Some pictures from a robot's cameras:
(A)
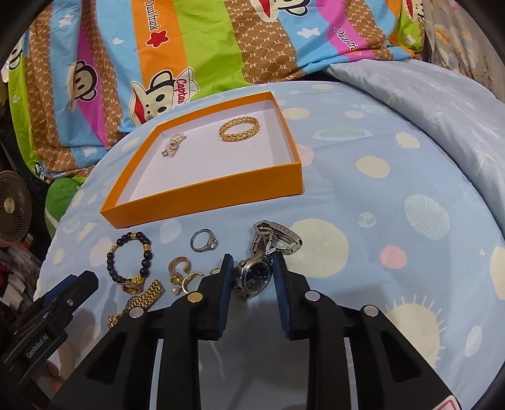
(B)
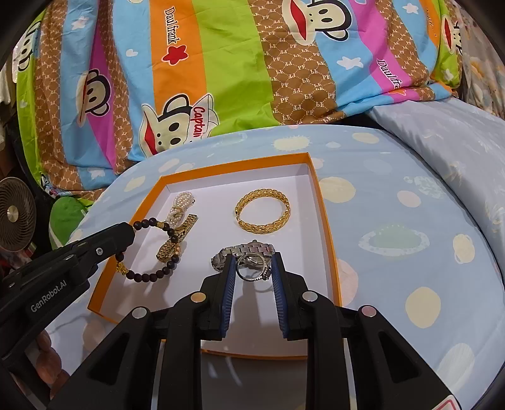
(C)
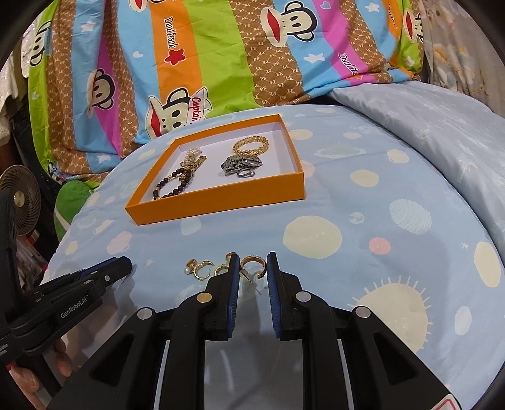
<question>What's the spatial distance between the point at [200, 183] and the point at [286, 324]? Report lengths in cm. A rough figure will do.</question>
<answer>23 cm.</answer>
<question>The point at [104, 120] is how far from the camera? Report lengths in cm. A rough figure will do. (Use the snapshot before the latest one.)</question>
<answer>45 cm.</answer>
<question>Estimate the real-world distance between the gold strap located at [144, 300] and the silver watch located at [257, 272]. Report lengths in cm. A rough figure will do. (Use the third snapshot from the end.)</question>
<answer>9 cm.</answer>
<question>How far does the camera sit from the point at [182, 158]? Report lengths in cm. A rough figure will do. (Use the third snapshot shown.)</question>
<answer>33 cm.</answer>
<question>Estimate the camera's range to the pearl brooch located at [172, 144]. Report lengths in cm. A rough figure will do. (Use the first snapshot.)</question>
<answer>27 cm.</answer>
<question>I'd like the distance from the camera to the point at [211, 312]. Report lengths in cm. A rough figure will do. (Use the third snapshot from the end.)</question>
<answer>7 cm.</answer>
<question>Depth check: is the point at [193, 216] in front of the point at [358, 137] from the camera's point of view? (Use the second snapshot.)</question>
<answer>Yes.</answer>
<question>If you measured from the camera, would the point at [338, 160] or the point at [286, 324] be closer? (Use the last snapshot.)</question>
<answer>The point at [286, 324].</answer>
